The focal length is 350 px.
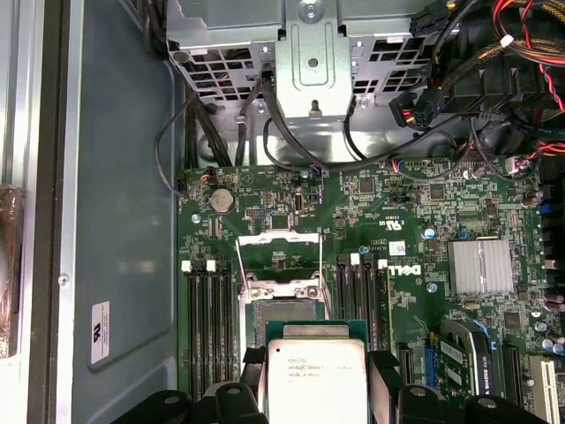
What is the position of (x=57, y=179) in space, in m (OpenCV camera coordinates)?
(-0.100, -0.017, 0.154)

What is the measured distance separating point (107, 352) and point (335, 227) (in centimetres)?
18.6

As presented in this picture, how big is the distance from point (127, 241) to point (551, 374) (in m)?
0.326

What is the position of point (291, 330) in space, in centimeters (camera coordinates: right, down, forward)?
(0.4, 5.1, 15.7)

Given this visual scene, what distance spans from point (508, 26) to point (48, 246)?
0.897 ft

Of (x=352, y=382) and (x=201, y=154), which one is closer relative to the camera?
(x=352, y=382)

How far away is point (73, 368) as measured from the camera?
148 mm

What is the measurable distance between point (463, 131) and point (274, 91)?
175 millimetres

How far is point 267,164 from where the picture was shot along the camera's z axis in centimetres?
30.4

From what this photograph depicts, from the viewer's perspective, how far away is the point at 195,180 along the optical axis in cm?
30.6

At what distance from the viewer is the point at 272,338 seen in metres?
0.155

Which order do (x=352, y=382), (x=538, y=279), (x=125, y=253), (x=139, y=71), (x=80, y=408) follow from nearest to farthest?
(x=352, y=382)
(x=80, y=408)
(x=125, y=253)
(x=139, y=71)
(x=538, y=279)

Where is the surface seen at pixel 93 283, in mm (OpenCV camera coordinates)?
(-99, 35, 181)

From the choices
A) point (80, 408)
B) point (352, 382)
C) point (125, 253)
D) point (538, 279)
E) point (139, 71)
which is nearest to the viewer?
point (352, 382)

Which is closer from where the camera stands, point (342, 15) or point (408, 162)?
point (342, 15)

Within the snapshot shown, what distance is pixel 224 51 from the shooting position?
0.239 m

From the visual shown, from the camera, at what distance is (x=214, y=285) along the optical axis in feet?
0.957

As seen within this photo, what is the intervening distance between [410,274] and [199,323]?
180 mm

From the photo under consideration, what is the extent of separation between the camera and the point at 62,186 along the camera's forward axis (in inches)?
6.07

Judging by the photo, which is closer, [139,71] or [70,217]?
[70,217]

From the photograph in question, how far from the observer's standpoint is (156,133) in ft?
0.891

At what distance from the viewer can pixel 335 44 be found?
223 mm

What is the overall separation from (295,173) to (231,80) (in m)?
0.091
